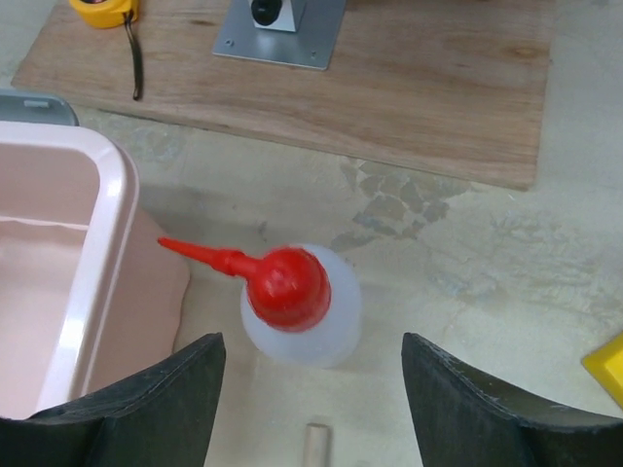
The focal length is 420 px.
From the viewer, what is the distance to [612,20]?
348 millimetres

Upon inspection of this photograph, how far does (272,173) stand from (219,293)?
0.10 metres

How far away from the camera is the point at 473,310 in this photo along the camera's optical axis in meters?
0.29

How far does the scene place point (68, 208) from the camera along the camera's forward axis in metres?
0.26

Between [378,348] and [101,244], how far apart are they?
0.618 feet

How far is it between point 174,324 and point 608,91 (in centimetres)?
37.3

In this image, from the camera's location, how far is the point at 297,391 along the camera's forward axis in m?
0.28

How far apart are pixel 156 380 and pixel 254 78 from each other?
0.30 meters

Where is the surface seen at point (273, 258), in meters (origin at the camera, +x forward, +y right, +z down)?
(0.163, -0.015, 0.010)

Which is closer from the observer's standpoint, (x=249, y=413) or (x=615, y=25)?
(x=249, y=413)

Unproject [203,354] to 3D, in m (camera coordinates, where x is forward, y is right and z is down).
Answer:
(0.117, -0.030, 0.034)

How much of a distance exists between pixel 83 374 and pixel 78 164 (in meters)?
0.10

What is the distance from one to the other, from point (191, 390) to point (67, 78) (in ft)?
1.19

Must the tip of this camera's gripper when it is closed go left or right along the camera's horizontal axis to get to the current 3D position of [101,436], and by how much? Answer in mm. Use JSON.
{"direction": "left", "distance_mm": 31}

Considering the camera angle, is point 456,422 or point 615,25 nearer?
point 456,422

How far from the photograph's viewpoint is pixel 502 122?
315 mm

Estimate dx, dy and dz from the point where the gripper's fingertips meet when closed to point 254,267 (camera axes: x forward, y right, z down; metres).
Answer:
(0.016, -0.022, -0.025)

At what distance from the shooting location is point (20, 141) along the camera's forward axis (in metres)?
0.19

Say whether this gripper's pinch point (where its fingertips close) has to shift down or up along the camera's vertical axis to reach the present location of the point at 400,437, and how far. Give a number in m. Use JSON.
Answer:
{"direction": "down", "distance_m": 0.093}

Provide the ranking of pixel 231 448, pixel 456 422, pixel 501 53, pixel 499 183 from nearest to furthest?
pixel 456 422, pixel 231 448, pixel 499 183, pixel 501 53

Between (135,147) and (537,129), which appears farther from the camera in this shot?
(135,147)

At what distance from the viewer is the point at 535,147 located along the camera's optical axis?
1.004ft

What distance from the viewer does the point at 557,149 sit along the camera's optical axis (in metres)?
0.32

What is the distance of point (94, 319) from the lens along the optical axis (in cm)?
16.3

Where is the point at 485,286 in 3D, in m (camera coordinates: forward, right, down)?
(0.291, 0.121, 0.037)

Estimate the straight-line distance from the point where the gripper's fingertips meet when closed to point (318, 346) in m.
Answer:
0.05

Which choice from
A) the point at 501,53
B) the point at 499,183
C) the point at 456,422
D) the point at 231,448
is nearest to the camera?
the point at 456,422
